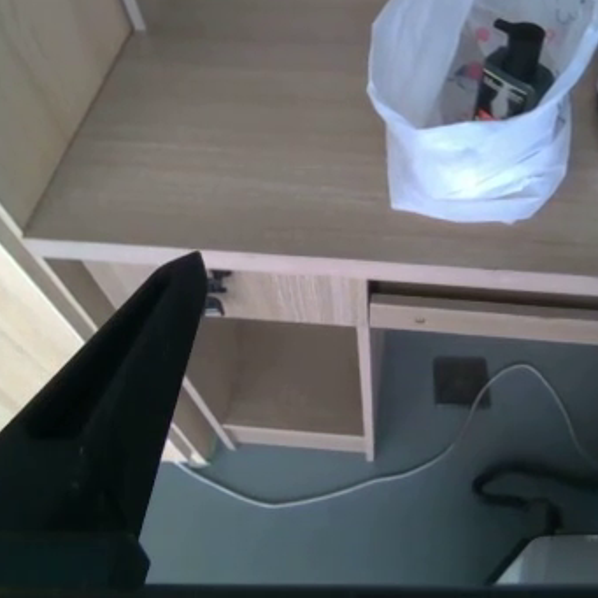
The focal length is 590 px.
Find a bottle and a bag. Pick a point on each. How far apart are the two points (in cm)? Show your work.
Bottle: at (516, 83), depth ≈ 49.7 cm
Bag: at (476, 170), depth ≈ 46.7 cm
Difference in the image plane ≈ 9.1 cm
Depth difference = 49.7 − 46.7 = 3.0 cm
Distance = √(difference in the image plane² + depth difference²) = √(9.1² + 3.0²) = 9.6 cm
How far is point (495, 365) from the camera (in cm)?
119.7
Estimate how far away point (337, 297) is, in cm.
58.2
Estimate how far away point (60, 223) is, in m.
0.531
